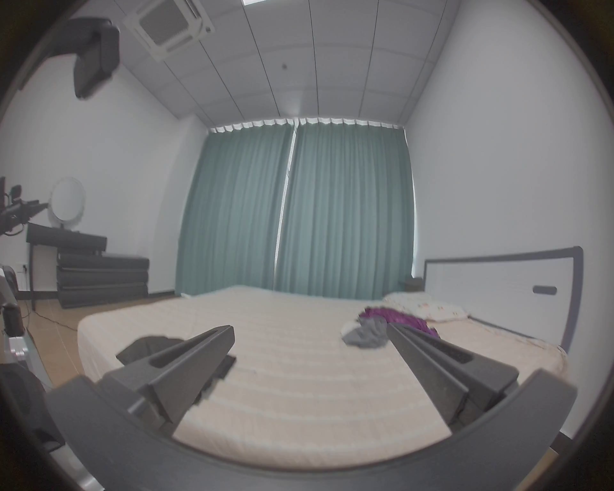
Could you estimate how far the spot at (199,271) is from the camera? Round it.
Approximately 211cm.
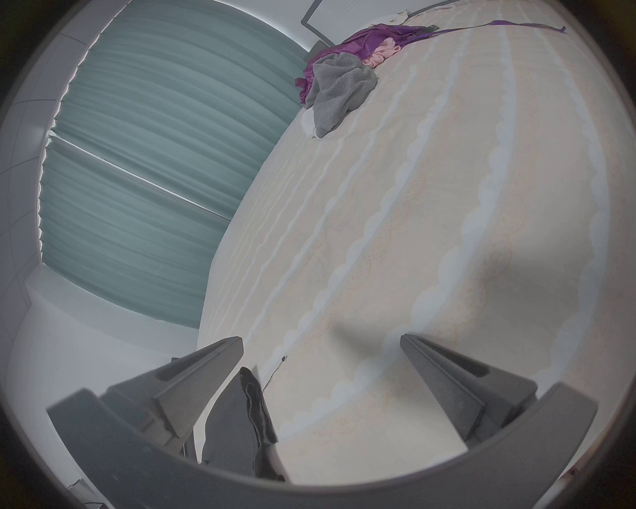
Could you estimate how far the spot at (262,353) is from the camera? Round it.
Approximately 20cm.
